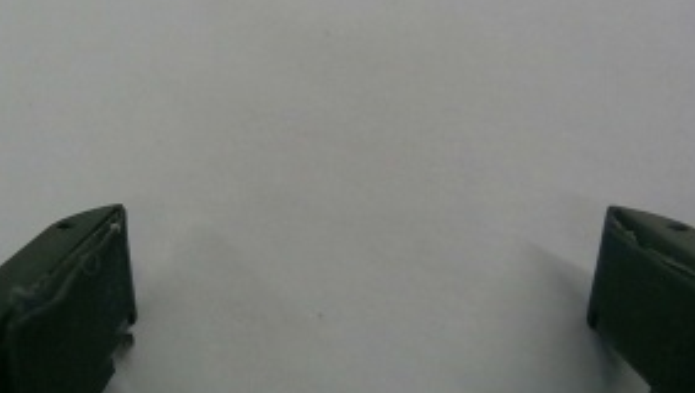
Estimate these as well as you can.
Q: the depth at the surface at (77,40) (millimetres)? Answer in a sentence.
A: The range from the camera to the surface at (77,40) is 129 mm.
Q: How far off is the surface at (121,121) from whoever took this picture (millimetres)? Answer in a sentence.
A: In camera coordinates, the surface at (121,121) has a depth of 118 mm.
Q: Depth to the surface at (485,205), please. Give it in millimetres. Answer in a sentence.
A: Measured from the camera, the surface at (485,205) is 114 mm away.
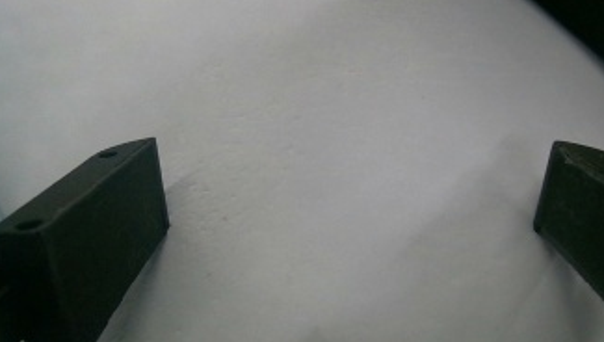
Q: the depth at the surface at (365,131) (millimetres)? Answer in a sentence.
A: The range from the camera to the surface at (365,131) is 108 mm.
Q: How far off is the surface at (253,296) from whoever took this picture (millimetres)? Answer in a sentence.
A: In camera coordinates, the surface at (253,296) has a depth of 91 mm.
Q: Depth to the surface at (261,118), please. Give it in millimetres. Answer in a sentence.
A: Measured from the camera, the surface at (261,118) is 110 mm away.
